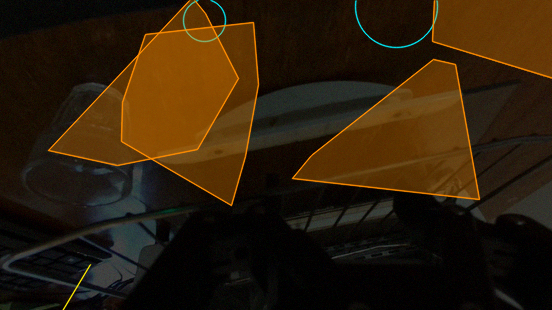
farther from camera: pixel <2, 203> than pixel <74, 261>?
nope
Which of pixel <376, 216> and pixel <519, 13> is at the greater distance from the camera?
pixel <376, 216>
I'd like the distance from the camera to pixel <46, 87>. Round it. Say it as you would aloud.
twenty centimetres
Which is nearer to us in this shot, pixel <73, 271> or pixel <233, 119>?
pixel <233, 119>
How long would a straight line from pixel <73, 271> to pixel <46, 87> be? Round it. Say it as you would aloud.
thirty-two centimetres
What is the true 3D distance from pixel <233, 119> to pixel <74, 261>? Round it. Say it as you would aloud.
thirty-one centimetres
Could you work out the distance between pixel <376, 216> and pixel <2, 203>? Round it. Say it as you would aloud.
thirty-nine centimetres
